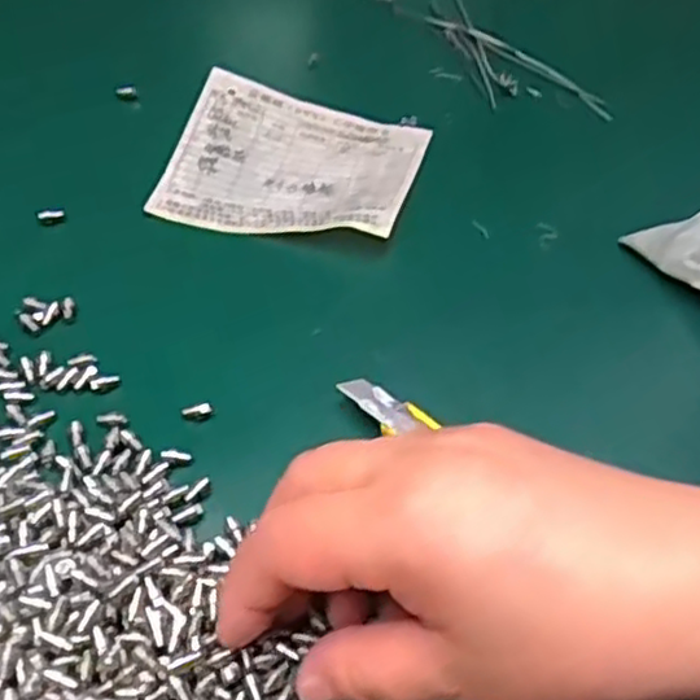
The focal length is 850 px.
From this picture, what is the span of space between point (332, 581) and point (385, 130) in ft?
0.85

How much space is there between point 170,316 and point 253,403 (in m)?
0.05

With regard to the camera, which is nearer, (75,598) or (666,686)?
(666,686)

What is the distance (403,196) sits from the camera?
14.32 inches

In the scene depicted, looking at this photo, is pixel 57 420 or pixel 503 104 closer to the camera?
pixel 57 420

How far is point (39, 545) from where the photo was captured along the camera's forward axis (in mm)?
265

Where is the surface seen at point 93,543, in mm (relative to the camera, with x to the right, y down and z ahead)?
(-79, 60, 266)

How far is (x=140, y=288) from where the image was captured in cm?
34.4

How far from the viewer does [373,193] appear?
0.37 m

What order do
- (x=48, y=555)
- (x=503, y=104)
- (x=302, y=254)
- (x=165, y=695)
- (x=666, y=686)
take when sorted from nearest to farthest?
1. (x=666, y=686)
2. (x=165, y=695)
3. (x=48, y=555)
4. (x=302, y=254)
5. (x=503, y=104)

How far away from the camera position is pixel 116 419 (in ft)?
0.99

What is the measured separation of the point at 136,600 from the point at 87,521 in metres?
0.03

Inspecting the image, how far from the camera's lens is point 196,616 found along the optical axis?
0.820ft

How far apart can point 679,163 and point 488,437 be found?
46.8 cm

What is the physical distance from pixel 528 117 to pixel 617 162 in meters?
0.24

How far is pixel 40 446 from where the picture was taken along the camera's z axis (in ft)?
0.97

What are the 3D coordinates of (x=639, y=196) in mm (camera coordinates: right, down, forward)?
(224, -119, 645)

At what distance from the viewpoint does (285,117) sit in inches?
16.07

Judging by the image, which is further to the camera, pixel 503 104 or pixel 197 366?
pixel 503 104

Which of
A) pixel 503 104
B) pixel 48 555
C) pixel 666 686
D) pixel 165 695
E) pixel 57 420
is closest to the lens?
pixel 666 686

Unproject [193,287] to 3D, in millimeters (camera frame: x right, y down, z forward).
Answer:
(-63, -25, 344)

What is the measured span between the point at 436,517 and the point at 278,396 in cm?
12.5

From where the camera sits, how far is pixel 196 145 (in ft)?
1.28
